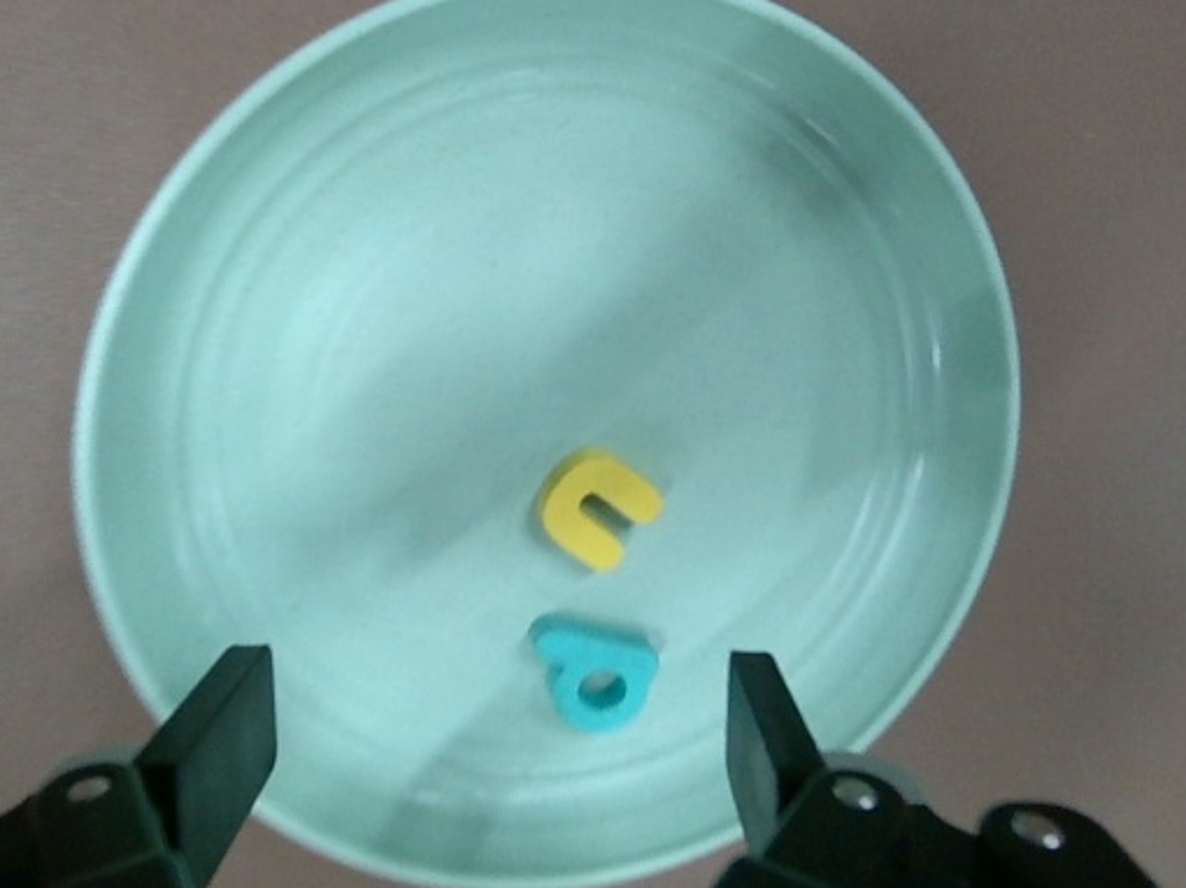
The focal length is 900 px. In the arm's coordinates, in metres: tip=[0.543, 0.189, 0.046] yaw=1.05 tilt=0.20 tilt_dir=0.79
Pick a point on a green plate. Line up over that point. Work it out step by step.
Green plate: pixel (331, 282)
Spot straight below the gripper: (479, 580)
Gap right in the image ≈ -0.030 m
Gap up in the image ≈ 0.070 m
Image right, in the arm's axes = (cos(yaw), sin(yaw)) = (cos(1.05), sin(1.05)) = (0.498, 0.867)
Image up, in the arm's axes = (-sin(yaw), cos(yaw)) = (-0.867, 0.498)
Move = gap right × image right + gap up × image up = -0.030 × (0.498, 0.867) + 0.070 × (-0.867, 0.498) = (-0.076, 0.009) m
New position = tip + move = (0.543, 0.189) + (-0.076, 0.009) = (0.467, 0.198) m
Distance to move = √((-0.076)² + 0.009²) = 0.077 m
Lined up already (within 0.02 m)? 0.077 ≥ 0.02, so no
